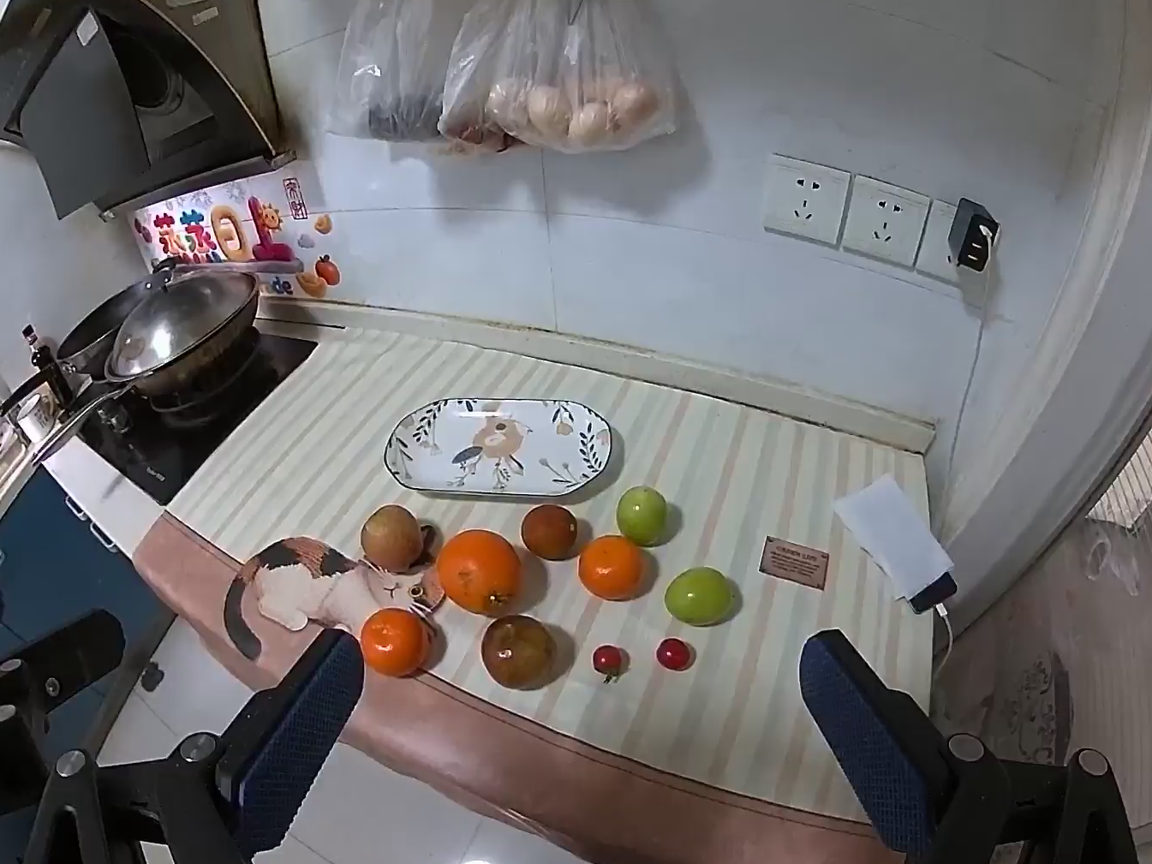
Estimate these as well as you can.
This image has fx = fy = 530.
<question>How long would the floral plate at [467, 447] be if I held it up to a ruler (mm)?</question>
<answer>around 280 mm</answer>
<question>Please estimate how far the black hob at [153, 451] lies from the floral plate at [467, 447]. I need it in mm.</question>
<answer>around 602 mm</answer>
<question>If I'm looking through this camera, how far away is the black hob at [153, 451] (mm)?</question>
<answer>around 699 mm</answer>
